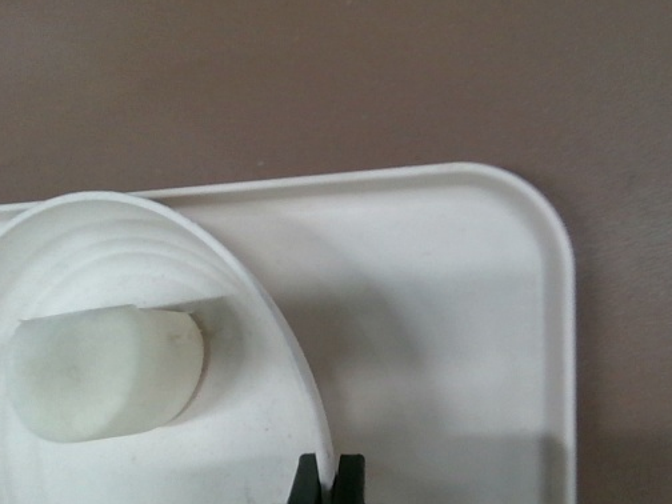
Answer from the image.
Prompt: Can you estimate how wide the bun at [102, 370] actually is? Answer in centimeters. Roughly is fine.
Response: I'd estimate 4 cm.

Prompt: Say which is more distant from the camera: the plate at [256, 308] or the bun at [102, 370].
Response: The plate is further away.

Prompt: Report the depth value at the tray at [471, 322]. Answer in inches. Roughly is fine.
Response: 7 in or so.

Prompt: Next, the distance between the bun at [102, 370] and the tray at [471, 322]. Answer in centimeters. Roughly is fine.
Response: Around 12 cm, point to point.

